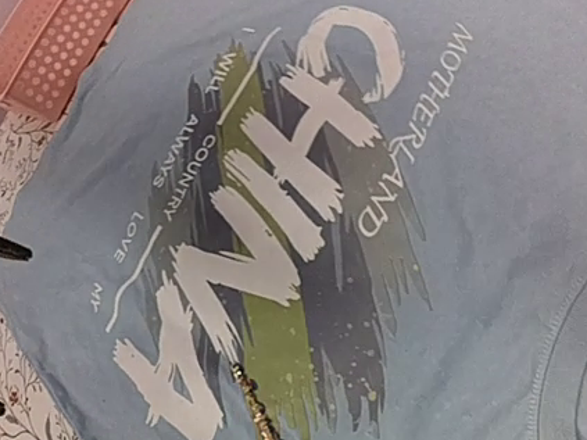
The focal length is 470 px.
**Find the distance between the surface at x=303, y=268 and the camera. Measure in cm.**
28.0 cm

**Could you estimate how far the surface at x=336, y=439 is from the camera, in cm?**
23.1 cm

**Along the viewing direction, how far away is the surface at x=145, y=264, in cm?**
35.1 cm

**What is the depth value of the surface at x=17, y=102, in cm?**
47.7 cm

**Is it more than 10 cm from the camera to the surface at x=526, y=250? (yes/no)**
yes

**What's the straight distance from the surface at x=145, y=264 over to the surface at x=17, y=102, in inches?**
11.7 in

